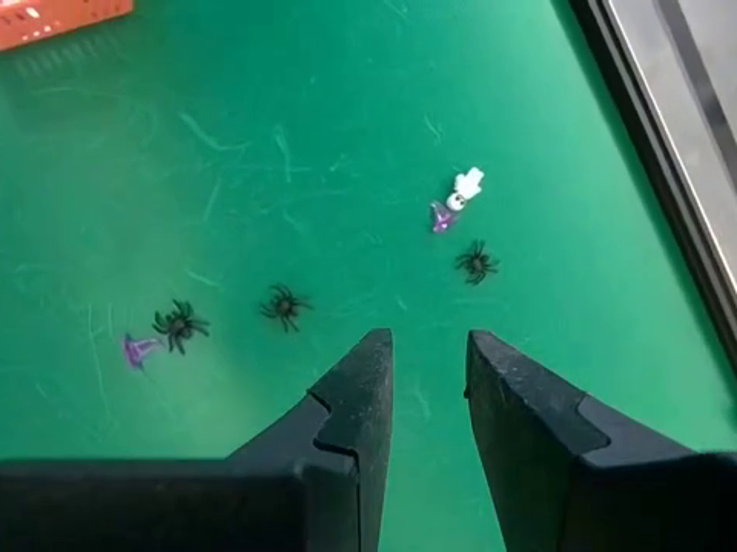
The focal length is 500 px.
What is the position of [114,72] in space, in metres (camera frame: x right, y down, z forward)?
(-0.165, -0.132, 0.330)

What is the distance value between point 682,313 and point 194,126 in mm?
410

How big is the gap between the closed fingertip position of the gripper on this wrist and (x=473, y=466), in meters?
0.29

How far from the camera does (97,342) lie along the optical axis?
318 mm

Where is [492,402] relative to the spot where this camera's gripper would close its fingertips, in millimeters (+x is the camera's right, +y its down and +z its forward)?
(5, 4, -22)

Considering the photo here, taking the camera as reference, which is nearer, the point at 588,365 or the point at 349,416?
the point at 349,416

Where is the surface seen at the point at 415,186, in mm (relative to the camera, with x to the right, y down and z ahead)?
(35, -66, 367)

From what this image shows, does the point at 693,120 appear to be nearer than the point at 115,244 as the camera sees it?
No

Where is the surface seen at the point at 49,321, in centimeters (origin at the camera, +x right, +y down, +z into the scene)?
(-19.4, 2.8, 31.3)

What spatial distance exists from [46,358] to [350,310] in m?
0.19

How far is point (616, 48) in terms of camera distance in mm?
396

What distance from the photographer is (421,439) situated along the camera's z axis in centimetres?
35.6

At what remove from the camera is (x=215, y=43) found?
34.5 centimetres

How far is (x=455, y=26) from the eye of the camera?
382 millimetres

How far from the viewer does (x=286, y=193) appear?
348 mm

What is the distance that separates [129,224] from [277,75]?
14.2 centimetres

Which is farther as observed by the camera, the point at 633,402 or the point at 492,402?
the point at 633,402

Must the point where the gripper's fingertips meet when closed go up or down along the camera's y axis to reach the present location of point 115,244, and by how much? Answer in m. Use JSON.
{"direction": "up", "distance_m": 0.038}

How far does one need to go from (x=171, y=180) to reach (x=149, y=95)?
0.06 meters

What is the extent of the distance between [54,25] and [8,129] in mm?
70

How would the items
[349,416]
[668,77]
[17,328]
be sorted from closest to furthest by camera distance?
[349,416]
[17,328]
[668,77]

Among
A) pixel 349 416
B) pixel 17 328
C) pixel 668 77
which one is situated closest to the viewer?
pixel 349 416

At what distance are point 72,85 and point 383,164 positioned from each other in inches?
8.14

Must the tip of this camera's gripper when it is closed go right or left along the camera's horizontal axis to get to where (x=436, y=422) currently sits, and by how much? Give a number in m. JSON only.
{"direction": "right", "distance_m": 0.034}

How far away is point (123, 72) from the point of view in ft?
1.09

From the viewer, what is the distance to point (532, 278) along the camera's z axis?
381 millimetres

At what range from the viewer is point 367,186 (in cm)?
36.0
